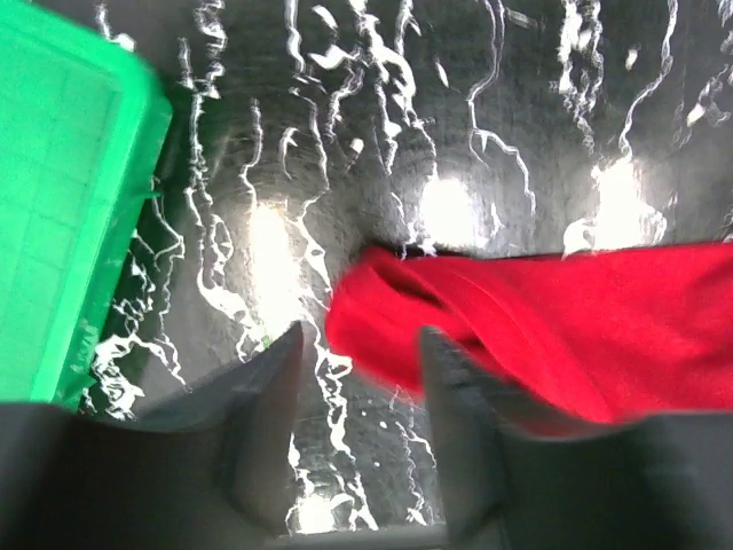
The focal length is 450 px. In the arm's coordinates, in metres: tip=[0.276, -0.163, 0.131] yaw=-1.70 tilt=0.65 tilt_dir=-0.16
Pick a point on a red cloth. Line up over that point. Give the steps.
Red cloth: pixel (620, 337)
Going straight down, the gripper lands at: (360, 272)
Gap right in the picture ≈ 0.162 m
Gap up in the picture ≈ -0.042 m
Picture right, in the arm's axes = (cos(yaw), sin(yaw)) = (cos(-1.70), sin(-1.70)) = (-0.129, -0.992)
Picture up, in the arm's axes = (-sin(yaw), cos(yaw)) = (0.992, -0.129)
Move = gap right * picture right + gap up * picture up = 0.162 * (-0.129, -0.992) + (-0.042) * (0.992, -0.129) = (-0.063, -0.155) m
Target = tip + move = (0.276, -0.163) + (-0.063, -0.155) = (0.213, -0.318) m
Length of the move = sqrt((-0.063)^2 + (-0.155)^2) = 0.167 m
Lined up to begin with (within 0.02 m)? 0.167 >= 0.02, so no
